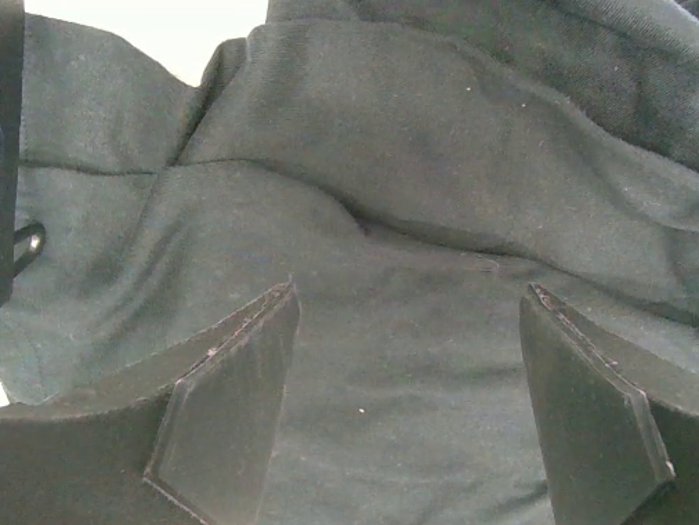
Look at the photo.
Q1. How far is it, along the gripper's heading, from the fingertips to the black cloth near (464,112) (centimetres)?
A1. 5.7cm

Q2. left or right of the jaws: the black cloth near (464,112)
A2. right

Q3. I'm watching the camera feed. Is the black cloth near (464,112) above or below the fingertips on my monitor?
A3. above

